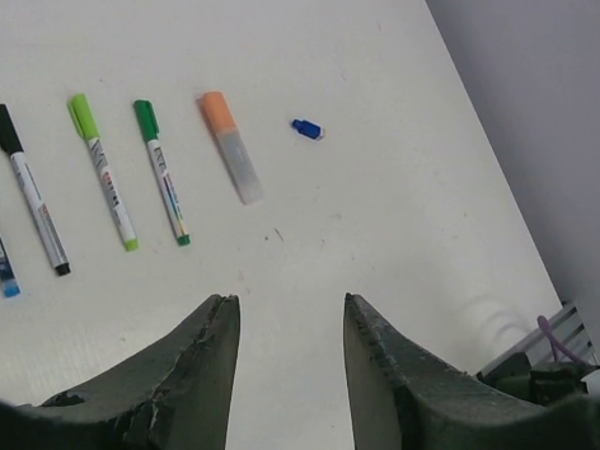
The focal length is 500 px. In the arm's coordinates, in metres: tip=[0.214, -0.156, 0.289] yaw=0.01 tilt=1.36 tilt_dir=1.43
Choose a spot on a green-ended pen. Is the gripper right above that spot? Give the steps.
Green-ended pen: pixel (143, 107)
Spot straight below the gripper: (74, 399)
Gap right in the image ≈ 0.008 m
Gap up in the image ≈ 0.254 m
Image right, in the arm's axes = (cos(yaw), sin(yaw)) = (cos(0.01), sin(0.01)) = (1.000, 0.010)
Image up, in the arm's axes = (-sin(yaw), cos(yaw)) = (-0.010, 1.000)
Move = gap right · image right + gap up · image up = 0.008 · (1.000, 0.010) + 0.254 · (-0.010, 1.000) = (0.005, 0.254) m
Goal = tip + move = (0.214, -0.156) + (0.005, 0.254) = (0.219, 0.098) m
Length of the move = √(0.005² + 0.254²) = 0.254 m
Lined up (within 0.02 m)? 0.254 ≥ 0.02, so no
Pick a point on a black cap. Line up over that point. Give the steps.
Black cap: pixel (1, 123)
Spot straight below the gripper: (74, 399)
Gap right in the image ≈ -0.093 m
Gap up in the image ≈ 0.192 m
Image right, in the arm's axes = (cos(yaw), sin(yaw)) = (cos(0.01), sin(0.01)) = (1.000, 0.010)
Image up, in the arm's axes = (-sin(yaw), cos(yaw)) = (-0.010, 1.000)
Move = gap right · image right + gap up · image up = -0.093 · (1.000, 0.010) + 0.192 · (-0.010, 1.000) = (-0.095, 0.191) m
Goal = tip + move = (0.214, -0.156) + (-0.095, 0.191) = (0.119, 0.035) m
Length of the move = √((-0.095)² + 0.191²) = 0.213 m
Lined up to begin with (within 0.02 m)? 0.213 ≥ 0.02, so no
